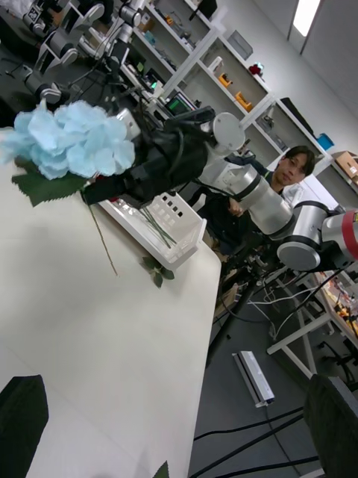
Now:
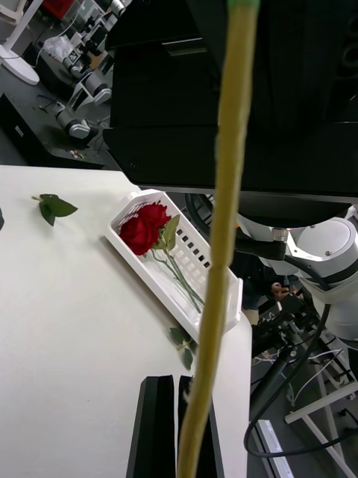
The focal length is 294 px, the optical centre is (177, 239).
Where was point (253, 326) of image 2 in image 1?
[223, 262]
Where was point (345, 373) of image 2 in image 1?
[324, 311]
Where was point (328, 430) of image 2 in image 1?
[305, 357]
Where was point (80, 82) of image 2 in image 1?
[45, 43]
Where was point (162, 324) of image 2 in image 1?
[135, 255]
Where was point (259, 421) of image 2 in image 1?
[242, 352]
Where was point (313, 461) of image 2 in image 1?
[291, 382]
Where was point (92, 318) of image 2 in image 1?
[75, 247]
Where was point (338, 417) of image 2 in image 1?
[317, 348]
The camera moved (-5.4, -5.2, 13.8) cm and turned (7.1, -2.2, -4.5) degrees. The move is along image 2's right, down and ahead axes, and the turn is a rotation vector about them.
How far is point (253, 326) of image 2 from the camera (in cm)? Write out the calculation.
Same point in image 1: (223, 262)
Lens distortion: small
Corrected for the turn = (223, 262) rotated by (-7.1, 2.2, 4.5) degrees = (232, 304)
Parallax in y = 304 - 326 = -22 px
Pixels from centre = 304 - 239 = 65 px
Depth = (focal length * move down - pixels from centre * move ahead) / parallax = (294 * (-5.2) - 65 * 13.8) / (-22) = (-1528.8 - 897) / (-22) = -2425.8 / (-22) = 110.3 cm
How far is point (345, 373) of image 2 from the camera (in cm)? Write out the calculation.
Same point in image 1: (324, 311)
Lens distortion: small
Corrected for the turn = (324, 311) rotated by (-7.1, 2.2, 4.5) degrees = (337, 366)
Parallax in x = 337 - 345 = -8 px, too small to triangulate
Estimated depth ~ 406.7 cm
